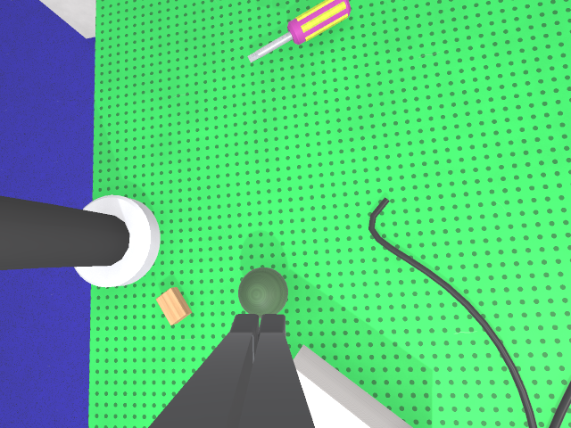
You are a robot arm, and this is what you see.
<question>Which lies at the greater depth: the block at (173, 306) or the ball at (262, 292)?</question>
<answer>The block</answer>
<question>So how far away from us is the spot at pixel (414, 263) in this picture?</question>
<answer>300mm</answer>
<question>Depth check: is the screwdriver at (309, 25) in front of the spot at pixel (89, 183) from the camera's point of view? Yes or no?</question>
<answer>Yes</answer>
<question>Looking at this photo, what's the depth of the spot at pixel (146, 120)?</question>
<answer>376mm</answer>
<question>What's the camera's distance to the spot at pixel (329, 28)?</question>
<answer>340mm</answer>
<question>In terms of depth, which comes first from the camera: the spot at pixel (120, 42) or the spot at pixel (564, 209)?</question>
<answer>The spot at pixel (564, 209)</answer>
